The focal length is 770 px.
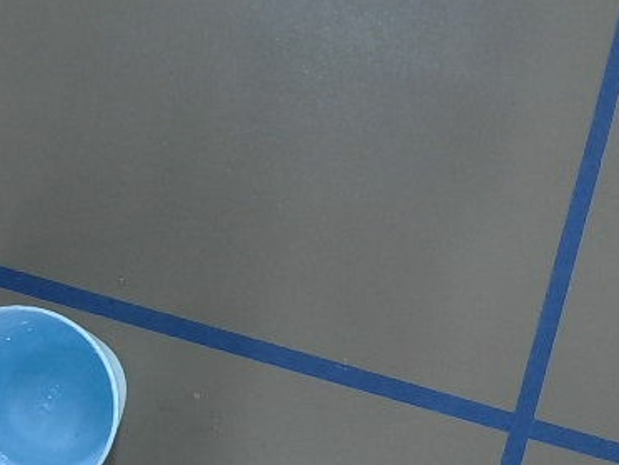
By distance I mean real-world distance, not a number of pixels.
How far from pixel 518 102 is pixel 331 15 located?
0.105 meters

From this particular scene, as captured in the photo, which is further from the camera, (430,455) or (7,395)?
(430,455)

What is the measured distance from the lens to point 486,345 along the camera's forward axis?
386mm

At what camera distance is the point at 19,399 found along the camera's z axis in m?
0.350

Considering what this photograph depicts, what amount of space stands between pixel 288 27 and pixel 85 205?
0.446 feet

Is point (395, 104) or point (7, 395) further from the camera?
point (395, 104)

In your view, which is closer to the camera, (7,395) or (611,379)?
(7,395)

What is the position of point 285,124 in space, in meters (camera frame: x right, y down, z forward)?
(-0.012, -0.054, 0.390)

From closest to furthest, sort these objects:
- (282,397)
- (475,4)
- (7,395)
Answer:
(7,395), (282,397), (475,4)

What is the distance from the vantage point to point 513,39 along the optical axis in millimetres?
406

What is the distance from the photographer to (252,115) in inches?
15.30

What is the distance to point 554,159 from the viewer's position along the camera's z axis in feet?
1.314

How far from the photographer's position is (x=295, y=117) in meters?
0.391

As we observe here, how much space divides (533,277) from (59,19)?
0.271 metres

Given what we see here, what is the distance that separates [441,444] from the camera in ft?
1.241

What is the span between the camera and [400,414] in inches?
14.88

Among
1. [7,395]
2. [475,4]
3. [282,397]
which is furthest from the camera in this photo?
[475,4]

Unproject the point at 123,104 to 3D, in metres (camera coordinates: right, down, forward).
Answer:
(-0.092, -0.064, 0.383)

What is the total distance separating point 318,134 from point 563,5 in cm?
14.6

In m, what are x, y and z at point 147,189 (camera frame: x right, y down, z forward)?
(-0.080, -0.021, 0.380)

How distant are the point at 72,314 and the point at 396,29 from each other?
0.712 ft

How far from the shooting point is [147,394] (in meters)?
0.368

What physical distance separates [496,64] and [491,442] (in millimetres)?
192
